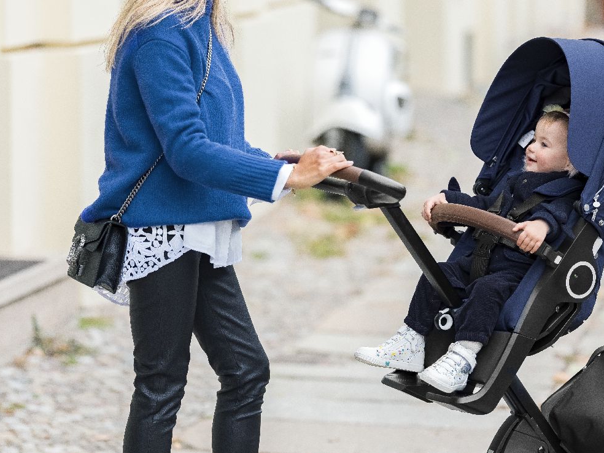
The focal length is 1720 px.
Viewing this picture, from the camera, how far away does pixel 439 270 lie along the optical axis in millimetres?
4384

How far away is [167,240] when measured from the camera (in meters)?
4.33

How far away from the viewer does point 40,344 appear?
764cm

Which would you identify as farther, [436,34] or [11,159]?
[436,34]

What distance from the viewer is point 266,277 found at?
31.7 ft

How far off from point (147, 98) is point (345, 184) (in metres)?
0.53

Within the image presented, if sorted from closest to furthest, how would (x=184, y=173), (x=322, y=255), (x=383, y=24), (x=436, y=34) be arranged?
1. (x=184, y=173)
2. (x=322, y=255)
3. (x=383, y=24)
4. (x=436, y=34)

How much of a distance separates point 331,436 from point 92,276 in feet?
7.76

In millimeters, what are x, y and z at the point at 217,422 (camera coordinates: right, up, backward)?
(-223, -516, -4526)

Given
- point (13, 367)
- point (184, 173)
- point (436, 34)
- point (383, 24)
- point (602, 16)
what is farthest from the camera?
point (602, 16)

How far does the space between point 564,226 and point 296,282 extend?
5.38 m

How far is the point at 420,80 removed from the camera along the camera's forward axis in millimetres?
18773

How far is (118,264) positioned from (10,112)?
3798 mm

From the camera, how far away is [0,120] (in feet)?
26.2

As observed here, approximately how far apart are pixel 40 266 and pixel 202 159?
3.77 meters

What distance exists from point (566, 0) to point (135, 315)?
80.0 feet

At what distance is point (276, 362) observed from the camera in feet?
25.6

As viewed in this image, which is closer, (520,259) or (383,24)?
(520,259)

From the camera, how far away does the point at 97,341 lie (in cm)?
789

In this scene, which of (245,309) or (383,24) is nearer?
(245,309)

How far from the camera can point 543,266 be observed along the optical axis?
4319 mm

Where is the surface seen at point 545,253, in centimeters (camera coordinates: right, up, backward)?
(60, -7, -425)

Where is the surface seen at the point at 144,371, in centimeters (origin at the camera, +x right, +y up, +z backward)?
(-41, -37, -441)
